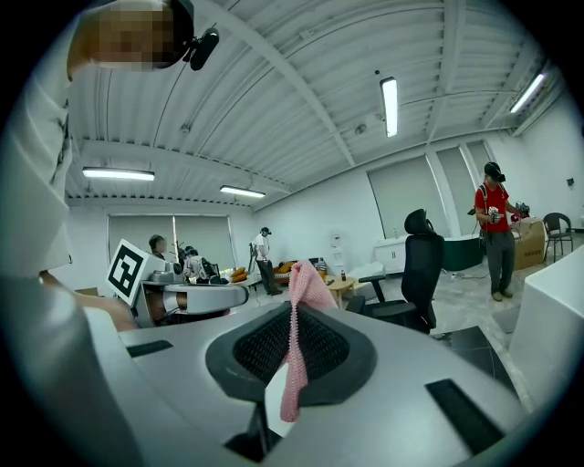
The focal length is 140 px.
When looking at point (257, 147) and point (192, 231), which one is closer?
point (257, 147)

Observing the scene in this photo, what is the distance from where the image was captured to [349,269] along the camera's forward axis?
3.222m

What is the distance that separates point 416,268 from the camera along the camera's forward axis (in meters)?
0.801

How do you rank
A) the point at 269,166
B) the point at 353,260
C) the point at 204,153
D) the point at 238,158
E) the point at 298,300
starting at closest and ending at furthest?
the point at 298,300
the point at 204,153
the point at 238,158
the point at 269,166
the point at 353,260

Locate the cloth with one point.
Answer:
[297, 352]

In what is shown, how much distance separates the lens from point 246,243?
4470 mm

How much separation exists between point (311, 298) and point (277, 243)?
4274 millimetres

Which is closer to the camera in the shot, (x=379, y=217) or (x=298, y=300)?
(x=298, y=300)

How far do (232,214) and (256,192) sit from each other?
1.623 m

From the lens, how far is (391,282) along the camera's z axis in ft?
7.466

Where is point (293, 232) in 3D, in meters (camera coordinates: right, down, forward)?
(-0.047, -0.077, 4.045)

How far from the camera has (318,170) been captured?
3305mm

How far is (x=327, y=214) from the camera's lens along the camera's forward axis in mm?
3530

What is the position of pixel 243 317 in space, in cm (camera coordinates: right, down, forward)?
(-3.2, 5.2, 7.6)

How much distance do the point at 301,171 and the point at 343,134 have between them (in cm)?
132.9

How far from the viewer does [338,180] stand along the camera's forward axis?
3.351 meters

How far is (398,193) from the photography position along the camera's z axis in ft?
8.861

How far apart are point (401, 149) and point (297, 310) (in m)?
3.860
